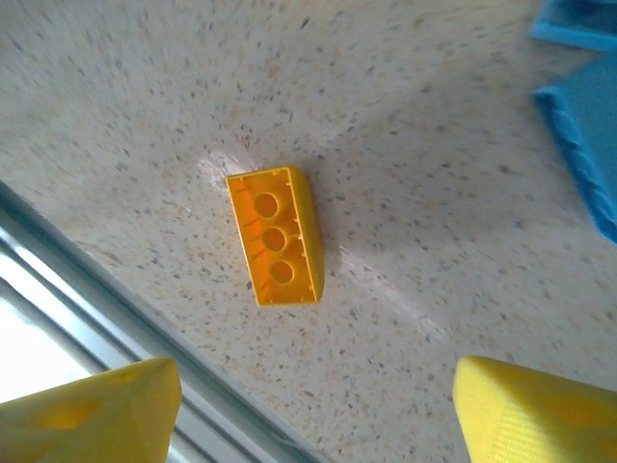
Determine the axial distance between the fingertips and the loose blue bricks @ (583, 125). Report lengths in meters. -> About 0.051 meters
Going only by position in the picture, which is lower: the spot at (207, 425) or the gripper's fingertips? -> The spot at (207, 425)
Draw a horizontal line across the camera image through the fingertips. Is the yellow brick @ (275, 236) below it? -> No
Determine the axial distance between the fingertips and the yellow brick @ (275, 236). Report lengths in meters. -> About 0.086 meters
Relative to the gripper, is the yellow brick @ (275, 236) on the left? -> Yes
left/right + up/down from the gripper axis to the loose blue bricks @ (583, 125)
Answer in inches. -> Right by 3.3 inches / up by 2.0 inches
